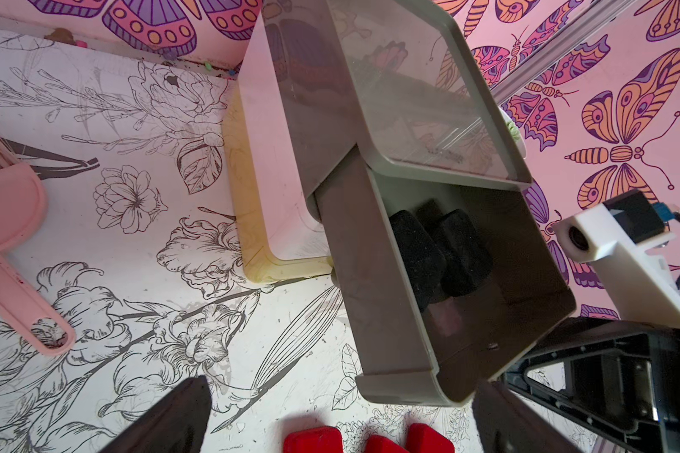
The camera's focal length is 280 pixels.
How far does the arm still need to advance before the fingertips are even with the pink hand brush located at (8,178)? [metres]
0.151
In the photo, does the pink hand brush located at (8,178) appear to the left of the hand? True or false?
True.
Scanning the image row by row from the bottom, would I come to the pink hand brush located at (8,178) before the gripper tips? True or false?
False.
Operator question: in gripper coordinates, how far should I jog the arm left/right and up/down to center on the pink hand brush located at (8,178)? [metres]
left by 0.257, up by 0.025
